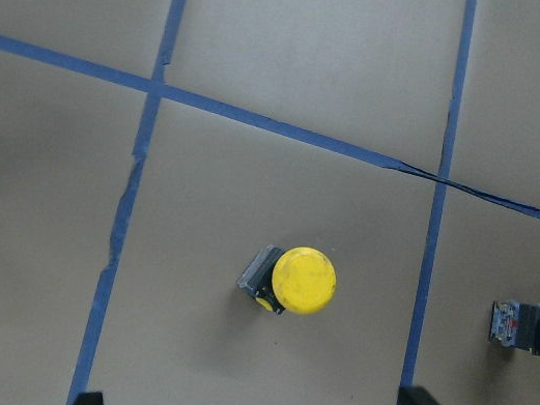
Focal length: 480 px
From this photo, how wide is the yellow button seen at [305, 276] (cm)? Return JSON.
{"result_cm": 3.7}

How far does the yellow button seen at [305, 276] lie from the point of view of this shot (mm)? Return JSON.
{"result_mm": 277}

